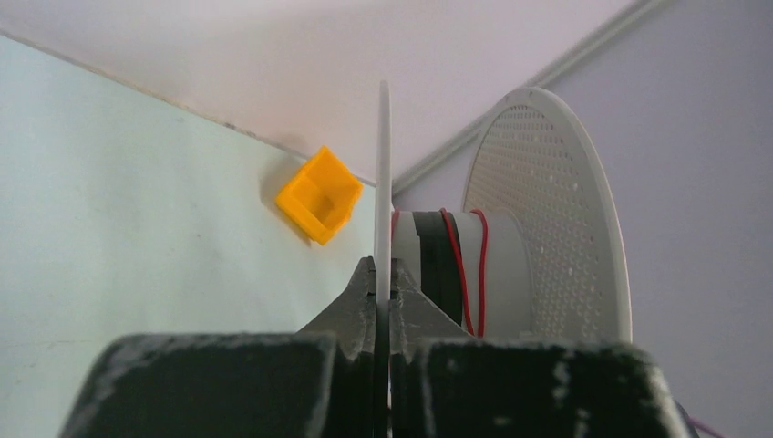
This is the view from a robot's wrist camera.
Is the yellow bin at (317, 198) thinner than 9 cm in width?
no
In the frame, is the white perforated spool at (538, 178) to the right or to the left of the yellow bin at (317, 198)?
right
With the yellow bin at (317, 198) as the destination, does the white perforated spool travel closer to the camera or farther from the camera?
farther
